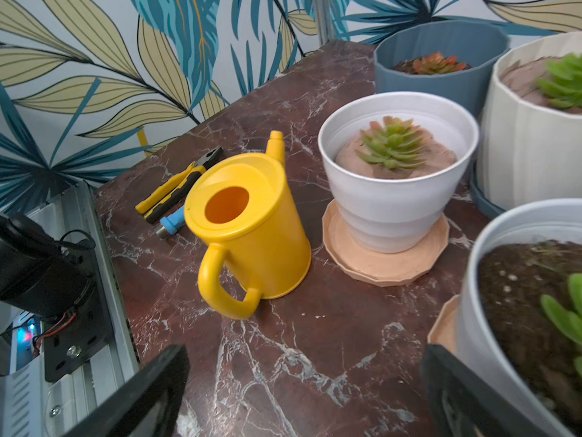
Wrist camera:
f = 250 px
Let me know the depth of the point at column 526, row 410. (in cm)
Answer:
9.8 cm.
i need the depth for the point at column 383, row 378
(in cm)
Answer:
21.3 cm.
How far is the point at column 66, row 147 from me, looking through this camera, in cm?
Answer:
52.3 cm.
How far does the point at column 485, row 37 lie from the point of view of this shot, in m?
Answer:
0.276 m.
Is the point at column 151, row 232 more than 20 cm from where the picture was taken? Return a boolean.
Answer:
True
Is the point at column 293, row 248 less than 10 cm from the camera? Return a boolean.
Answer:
False
